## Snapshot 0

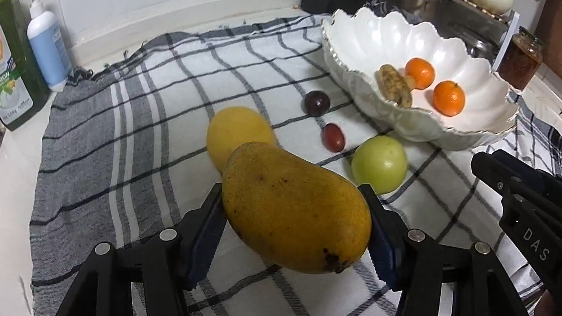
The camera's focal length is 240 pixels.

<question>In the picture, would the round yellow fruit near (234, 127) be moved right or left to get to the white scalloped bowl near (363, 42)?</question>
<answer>right</answer>
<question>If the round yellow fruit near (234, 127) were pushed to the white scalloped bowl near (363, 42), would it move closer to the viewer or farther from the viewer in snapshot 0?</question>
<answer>farther</answer>
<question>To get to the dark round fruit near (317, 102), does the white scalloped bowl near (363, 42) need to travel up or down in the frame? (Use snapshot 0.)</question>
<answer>down</answer>
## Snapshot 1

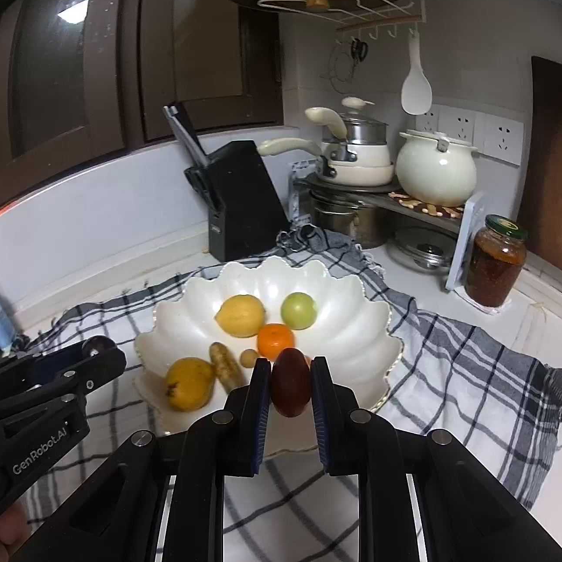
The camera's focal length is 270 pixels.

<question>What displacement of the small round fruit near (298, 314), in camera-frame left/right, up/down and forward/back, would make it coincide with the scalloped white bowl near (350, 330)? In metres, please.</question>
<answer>0.064 meters right, then 0.020 meters down, then 0.006 meters back</answer>
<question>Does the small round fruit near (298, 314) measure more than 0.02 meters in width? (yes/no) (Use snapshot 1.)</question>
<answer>yes</answer>
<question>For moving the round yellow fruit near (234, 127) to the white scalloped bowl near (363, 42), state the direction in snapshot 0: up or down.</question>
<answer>up</answer>
